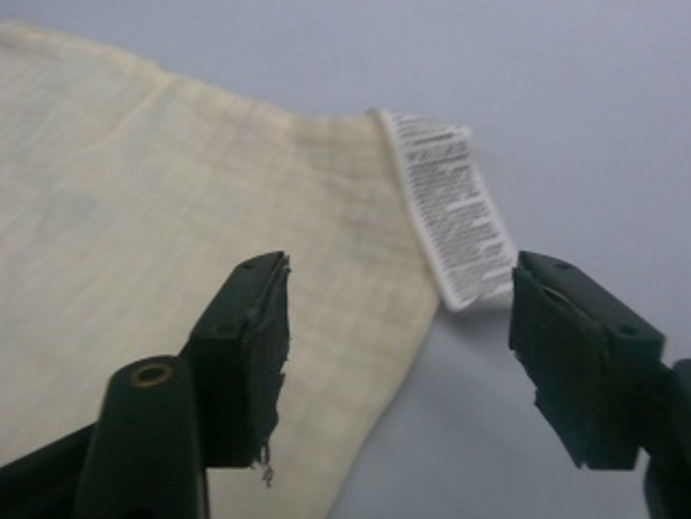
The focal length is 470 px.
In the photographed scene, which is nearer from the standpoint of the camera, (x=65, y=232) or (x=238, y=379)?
(x=238, y=379)

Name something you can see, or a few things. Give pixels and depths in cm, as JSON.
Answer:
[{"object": "care label", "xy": [454, 210], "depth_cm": 16.9}]

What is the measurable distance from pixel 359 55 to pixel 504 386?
15.7cm

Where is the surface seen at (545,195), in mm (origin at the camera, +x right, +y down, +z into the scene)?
(74, -24, 171)

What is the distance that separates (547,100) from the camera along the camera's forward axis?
0.640 feet

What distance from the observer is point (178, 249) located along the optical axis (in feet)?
0.55

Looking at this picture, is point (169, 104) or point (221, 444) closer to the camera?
point (221, 444)

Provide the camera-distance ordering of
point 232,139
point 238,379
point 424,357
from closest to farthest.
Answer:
1. point 238,379
2. point 424,357
3. point 232,139

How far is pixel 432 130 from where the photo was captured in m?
0.19

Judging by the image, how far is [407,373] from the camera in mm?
142

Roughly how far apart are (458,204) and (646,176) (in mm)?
75

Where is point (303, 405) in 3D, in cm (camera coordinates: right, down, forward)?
(-1.2, 4.3, 13.9)

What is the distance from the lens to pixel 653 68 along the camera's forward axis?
0.20 metres

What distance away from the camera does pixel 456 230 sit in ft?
0.54

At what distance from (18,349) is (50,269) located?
0.03 metres

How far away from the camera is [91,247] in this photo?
0.17 meters

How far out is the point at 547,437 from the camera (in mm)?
131
